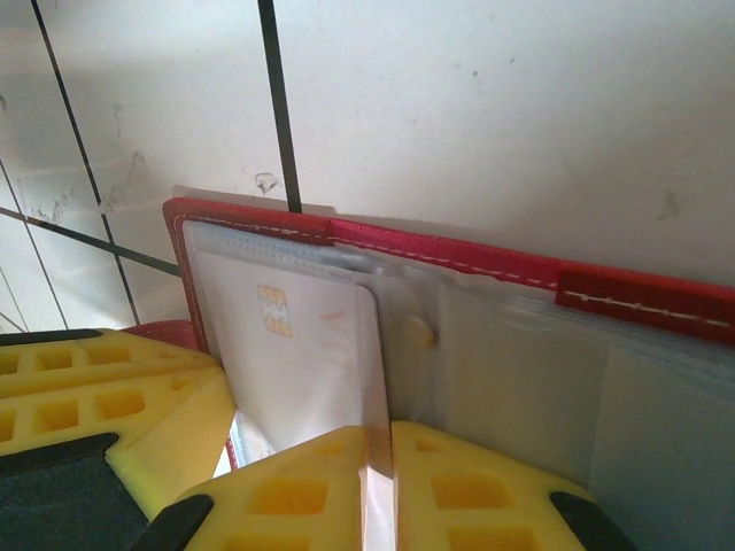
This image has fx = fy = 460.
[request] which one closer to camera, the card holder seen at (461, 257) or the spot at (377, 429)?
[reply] That would be the card holder seen at (461, 257).
